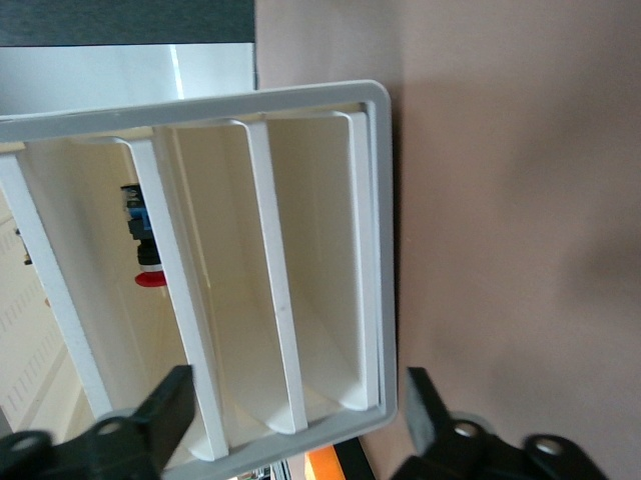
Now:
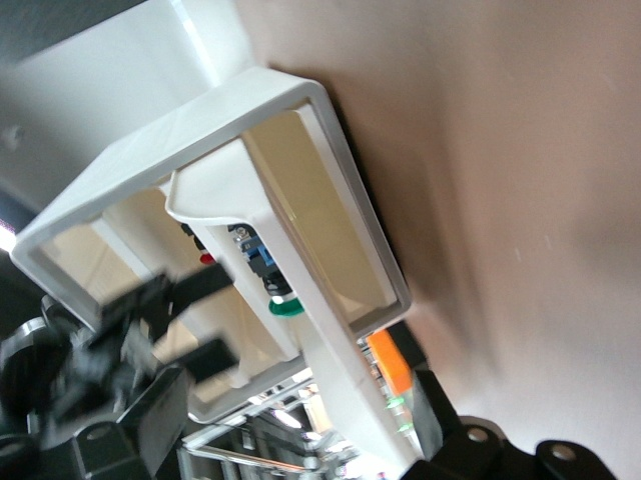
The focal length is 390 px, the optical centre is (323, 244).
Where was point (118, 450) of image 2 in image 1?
on the gripper
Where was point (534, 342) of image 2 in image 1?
out of view
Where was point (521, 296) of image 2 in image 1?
out of view
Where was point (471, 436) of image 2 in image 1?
on the gripper
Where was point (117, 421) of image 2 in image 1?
on the gripper
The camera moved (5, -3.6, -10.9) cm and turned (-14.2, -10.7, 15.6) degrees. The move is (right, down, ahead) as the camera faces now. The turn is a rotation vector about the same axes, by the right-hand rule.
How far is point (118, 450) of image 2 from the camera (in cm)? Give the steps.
Match in image 1: it moves with the camera, so can't triangulate
Depth ≈ 9.9 cm
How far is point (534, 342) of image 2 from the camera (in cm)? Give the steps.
Match in image 1: out of view, so can't triangulate
Depth ≈ 19.3 cm
